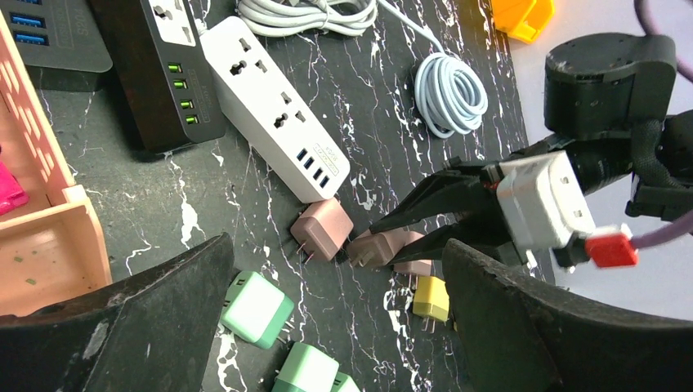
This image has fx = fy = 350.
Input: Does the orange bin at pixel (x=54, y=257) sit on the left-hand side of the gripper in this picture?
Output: Yes
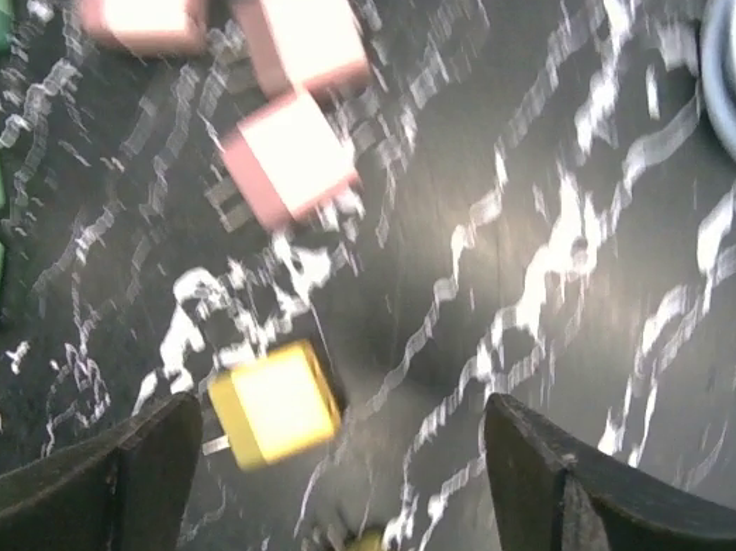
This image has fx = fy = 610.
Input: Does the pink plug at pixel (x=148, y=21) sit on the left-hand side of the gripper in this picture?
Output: Yes
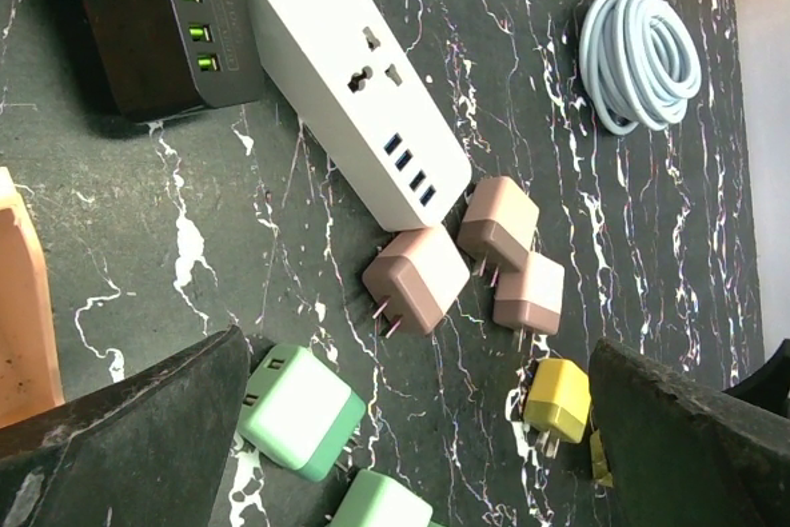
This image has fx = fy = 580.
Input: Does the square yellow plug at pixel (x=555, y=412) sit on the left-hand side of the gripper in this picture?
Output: No
